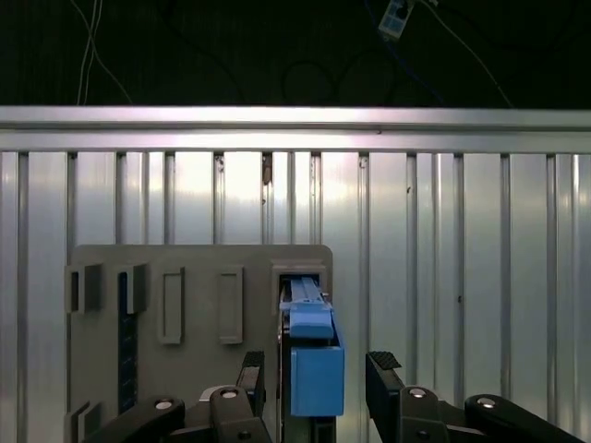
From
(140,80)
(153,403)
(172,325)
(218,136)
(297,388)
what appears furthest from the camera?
(140,80)

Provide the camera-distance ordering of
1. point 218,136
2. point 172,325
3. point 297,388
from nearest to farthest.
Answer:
point 297,388
point 172,325
point 218,136

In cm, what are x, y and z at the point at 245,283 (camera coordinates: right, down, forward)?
(-3.8, 4.6, 29.0)

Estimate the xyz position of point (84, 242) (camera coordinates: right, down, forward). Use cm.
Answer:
(-17.1, 1.4, 29.8)

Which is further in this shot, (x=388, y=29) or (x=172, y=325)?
(x=388, y=29)

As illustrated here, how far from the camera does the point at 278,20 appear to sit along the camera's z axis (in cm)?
113.4

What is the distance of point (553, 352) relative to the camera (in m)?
0.309

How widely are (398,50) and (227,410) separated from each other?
124.4 cm

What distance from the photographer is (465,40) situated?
3.746 ft

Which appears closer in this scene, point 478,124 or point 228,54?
point 478,124

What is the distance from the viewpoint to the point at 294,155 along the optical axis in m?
0.305

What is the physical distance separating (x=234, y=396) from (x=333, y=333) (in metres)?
0.050

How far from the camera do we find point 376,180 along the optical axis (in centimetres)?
30.5

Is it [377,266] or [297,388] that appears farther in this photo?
[377,266]

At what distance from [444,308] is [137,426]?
27.0cm

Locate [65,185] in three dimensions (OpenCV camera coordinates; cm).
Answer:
(-18.7, -3.3, 29.8)

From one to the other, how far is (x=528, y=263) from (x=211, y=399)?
300 millimetres

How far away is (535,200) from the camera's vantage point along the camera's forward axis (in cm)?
30.9

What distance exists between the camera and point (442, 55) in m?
1.140

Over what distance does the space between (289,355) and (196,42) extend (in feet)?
3.963

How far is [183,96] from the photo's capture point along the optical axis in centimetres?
112.9

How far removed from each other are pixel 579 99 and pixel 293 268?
1338 millimetres

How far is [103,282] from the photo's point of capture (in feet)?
0.945
